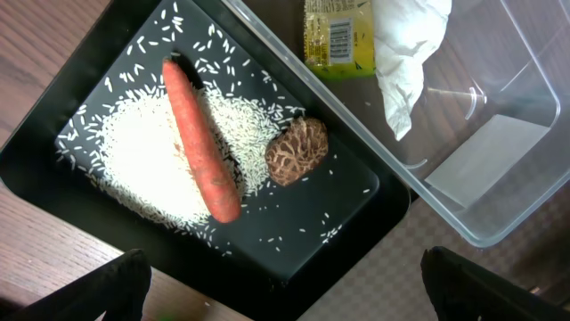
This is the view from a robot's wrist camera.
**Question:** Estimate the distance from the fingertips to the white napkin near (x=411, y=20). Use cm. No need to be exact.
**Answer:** 21 cm.

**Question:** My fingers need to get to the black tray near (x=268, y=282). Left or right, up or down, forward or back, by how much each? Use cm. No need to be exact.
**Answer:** Left: 2 cm, down: 18 cm and forward: 15 cm.

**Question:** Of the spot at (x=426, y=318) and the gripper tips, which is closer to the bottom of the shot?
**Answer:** The spot at (x=426, y=318).

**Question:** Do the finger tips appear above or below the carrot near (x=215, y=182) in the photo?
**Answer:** Below.

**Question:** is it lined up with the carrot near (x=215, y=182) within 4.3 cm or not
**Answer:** No.

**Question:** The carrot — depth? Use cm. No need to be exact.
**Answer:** 23 cm.

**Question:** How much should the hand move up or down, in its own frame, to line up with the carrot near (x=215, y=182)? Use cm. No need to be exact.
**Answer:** Down: 4 cm.

